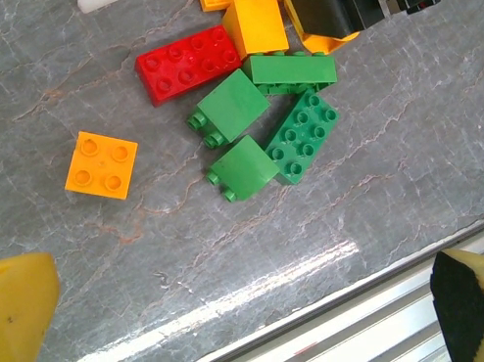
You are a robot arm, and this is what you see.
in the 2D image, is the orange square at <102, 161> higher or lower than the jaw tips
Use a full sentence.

The orange square at <102, 161> is higher in the 2D image.

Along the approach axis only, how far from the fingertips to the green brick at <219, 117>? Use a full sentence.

Only counting the approach direction, the green brick at <219, 117> is forward of the fingertip plane by 0.148 m.

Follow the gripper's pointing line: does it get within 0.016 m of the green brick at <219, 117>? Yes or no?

No

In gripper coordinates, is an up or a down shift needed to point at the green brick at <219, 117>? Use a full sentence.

In the tool frame, pointing straight at the green brick at <219, 117> requires the gripper to move down.

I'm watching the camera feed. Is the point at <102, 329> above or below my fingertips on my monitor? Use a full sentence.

In the 2D image, the point at <102, 329> is below the fingertips.

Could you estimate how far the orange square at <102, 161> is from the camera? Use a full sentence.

Along the camera's viewing axis, the orange square at <102, 161> is 0.205 m out.

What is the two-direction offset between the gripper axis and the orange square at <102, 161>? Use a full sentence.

The sideways and vertical offset from the gripper's axis to the orange square at <102, 161> is 0.074 m left and 0.033 m down.

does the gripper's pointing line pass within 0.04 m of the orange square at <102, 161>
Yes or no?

No

